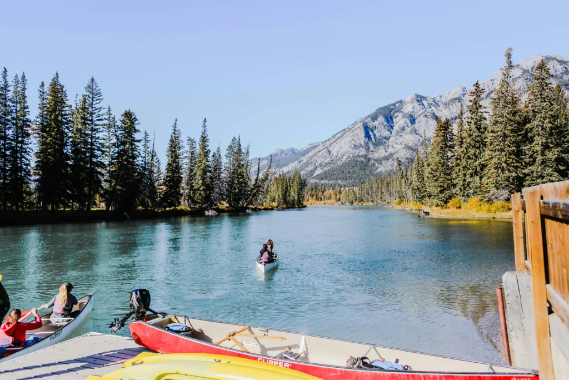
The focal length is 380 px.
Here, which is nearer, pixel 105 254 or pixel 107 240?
pixel 105 254

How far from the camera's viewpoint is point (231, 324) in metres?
10.5

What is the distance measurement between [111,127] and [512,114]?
67.0 m

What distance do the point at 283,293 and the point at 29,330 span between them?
35.3 feet

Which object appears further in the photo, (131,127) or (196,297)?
(131,127)

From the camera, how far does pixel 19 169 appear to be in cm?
5588

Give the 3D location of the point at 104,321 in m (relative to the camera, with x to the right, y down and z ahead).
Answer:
(-6.82, 4.96, 14.35)

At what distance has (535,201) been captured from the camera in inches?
257

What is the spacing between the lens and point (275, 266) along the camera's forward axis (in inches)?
974

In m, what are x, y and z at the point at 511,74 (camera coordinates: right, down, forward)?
(35.75, -18.20, 59.72)

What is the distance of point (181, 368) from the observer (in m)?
4.97

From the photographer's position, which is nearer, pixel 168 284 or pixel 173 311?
pixel 173 311

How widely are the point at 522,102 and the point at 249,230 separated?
46.7m

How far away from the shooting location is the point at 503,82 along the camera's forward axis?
194ft

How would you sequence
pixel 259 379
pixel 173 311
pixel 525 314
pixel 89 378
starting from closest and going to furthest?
pixel 259 379 < pixel 89 378 < pixel 525 314 < pixel 173 311

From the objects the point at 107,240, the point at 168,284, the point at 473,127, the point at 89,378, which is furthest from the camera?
the point at 473,127

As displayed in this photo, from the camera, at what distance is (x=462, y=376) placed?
676 centimetres

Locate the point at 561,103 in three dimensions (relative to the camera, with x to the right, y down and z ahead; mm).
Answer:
(48395, -15048, 66250)

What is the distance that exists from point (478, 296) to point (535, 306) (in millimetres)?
11563

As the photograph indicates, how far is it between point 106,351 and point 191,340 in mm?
2507

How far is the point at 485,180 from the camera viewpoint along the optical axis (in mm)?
59000

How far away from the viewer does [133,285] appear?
66.5 ft

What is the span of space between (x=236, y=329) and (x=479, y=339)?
7930 mm
